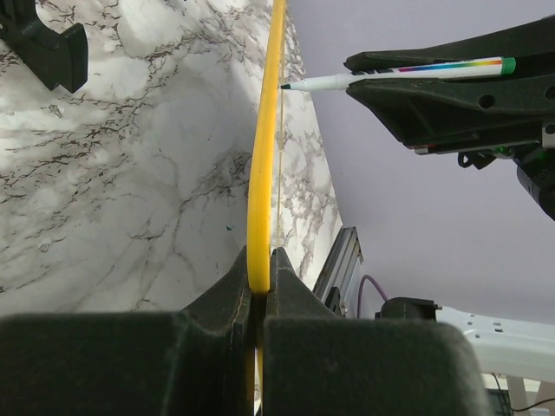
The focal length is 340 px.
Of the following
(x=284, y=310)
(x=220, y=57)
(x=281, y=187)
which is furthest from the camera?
(x=281, y=187)

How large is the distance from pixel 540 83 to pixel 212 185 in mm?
232

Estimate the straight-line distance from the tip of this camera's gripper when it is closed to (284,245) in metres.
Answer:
0.261

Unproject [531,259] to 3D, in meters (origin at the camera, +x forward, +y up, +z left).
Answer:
(0.643, -0.091, -0.482)

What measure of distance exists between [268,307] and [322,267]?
1.481 feet

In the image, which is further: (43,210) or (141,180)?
(141,180)

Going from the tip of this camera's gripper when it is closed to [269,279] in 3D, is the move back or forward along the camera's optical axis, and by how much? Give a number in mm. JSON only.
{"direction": "back", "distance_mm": 52}

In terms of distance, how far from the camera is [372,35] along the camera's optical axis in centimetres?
57.8

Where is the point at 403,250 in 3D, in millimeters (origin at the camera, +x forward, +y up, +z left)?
(719, -80, -263)

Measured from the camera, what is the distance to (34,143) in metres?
0.159

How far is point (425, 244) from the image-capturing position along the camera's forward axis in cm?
70.0

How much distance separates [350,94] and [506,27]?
48.6cm

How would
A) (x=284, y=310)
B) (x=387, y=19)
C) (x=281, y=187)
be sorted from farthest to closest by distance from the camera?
(x=387, y=19)
(x=281, y=187)
(x=284, y=310)

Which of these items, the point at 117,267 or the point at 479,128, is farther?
the point at 479,128

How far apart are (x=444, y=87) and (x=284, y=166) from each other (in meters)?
0.261

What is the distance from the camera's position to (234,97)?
0.346 metres

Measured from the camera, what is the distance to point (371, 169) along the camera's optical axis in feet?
2.200

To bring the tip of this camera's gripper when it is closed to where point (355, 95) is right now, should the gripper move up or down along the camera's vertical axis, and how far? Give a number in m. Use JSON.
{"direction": "up", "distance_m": 0.089}

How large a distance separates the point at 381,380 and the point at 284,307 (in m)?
0.053

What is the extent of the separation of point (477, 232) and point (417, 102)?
544 mm

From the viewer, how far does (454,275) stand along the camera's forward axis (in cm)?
70.6

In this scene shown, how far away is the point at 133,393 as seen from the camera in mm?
29

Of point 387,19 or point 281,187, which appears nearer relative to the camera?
point 281,187

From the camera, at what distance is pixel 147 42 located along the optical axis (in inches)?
9.44

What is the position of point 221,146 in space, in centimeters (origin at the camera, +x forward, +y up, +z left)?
(31.0, 6.0, 5.3)

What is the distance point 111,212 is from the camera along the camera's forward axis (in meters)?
0.193

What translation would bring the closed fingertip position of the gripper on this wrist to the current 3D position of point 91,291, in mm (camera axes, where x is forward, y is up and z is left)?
(26, -23, 91)
